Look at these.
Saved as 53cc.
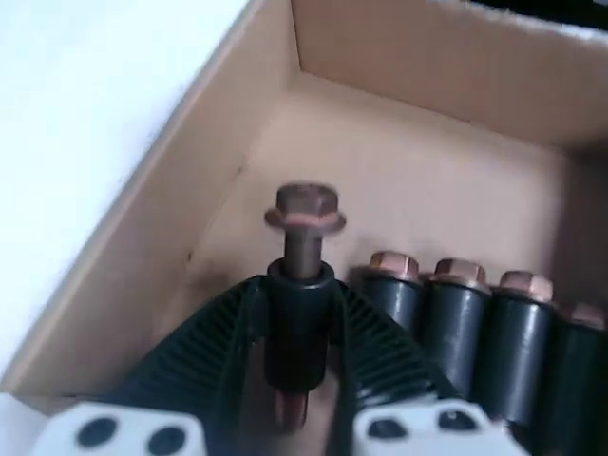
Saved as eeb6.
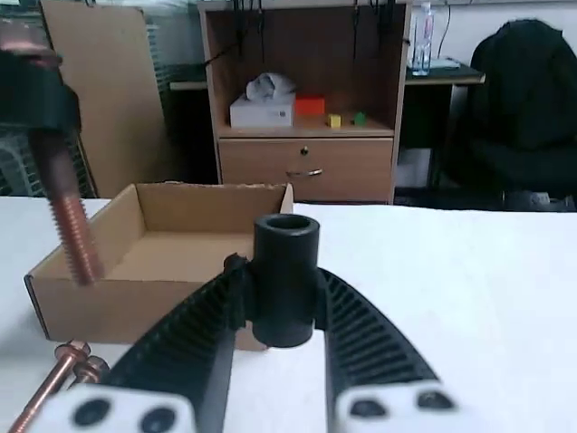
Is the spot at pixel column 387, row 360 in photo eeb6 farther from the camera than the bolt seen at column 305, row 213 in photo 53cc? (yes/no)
No
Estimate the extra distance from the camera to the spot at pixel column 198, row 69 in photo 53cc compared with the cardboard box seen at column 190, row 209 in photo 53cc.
Approximately 0.056 m
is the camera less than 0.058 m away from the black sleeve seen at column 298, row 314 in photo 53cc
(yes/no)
No
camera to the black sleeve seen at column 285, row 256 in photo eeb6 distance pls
Approximately 0.118 m
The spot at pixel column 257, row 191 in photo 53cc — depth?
Approximately 0.179 m
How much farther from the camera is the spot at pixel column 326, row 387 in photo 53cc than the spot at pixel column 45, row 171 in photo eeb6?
0.034 m
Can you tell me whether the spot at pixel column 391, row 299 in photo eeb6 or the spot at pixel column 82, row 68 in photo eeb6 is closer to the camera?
The spot at pixel column 391, row 299 in photo eeb6
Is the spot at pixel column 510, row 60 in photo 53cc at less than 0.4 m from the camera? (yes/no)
Yes
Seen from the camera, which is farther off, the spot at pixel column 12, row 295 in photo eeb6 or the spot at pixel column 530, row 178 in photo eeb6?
The spot at pixel column 530, row 178 in photo eeb6
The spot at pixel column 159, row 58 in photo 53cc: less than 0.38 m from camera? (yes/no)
Yes
